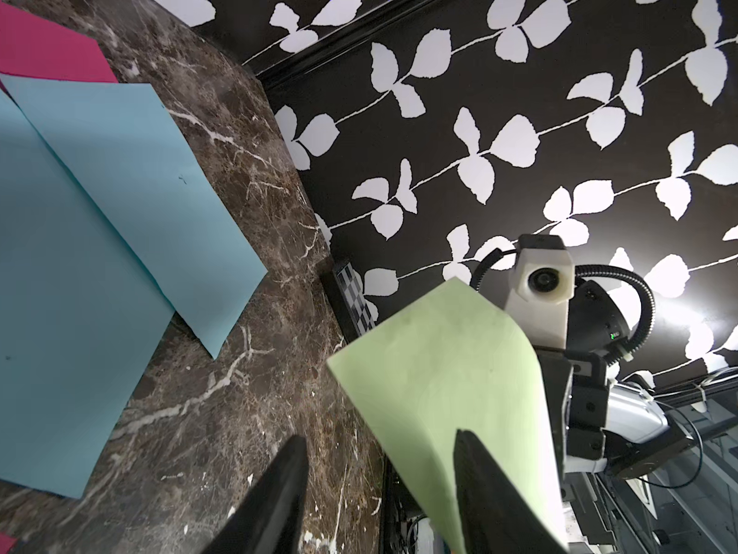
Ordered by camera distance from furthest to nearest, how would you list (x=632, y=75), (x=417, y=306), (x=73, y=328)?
(x=632, y=75) → (x=73, y=328) → (x=417, y=306)

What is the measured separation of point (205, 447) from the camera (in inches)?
9.25

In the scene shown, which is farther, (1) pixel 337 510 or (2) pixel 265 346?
(1) pixel 337 510

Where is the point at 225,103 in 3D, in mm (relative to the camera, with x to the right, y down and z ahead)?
(-209, -238, 453)

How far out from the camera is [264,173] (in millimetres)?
499

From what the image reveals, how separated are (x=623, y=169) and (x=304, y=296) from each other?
2.421 feet

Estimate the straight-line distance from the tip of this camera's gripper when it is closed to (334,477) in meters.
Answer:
0.353

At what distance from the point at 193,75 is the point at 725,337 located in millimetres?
1204

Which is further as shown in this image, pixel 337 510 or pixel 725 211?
pixel 725 211

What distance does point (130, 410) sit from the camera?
195 millimetres

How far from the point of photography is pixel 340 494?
0.394 metres

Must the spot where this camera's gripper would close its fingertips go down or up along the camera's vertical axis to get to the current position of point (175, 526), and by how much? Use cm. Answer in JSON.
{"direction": "down", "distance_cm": 9.6}

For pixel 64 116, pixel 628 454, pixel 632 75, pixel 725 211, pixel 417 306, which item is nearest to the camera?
pixel 417 306

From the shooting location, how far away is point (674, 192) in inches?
26.33

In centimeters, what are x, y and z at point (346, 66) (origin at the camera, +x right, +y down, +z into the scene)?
(-5.0, -44.1, 68.5)

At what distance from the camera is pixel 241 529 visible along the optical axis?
0.206ft

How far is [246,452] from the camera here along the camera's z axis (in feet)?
0.889

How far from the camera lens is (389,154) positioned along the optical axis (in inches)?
28.36

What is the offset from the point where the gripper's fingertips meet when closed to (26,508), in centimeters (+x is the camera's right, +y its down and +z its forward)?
(-15.2, 4.7, 4.5)

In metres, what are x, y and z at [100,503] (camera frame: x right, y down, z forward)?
(-0.138, 0.110, 0.167)

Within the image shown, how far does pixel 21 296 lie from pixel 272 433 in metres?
0.216

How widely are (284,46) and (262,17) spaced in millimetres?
105

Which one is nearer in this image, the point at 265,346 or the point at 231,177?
the point at 265,346

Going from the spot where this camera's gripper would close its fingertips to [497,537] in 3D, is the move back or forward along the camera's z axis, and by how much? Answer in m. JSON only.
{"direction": "back", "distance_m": 0.031}

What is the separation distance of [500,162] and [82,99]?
0.704m

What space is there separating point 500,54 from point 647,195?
0.442m

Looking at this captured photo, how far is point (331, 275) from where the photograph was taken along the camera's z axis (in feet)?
1.897
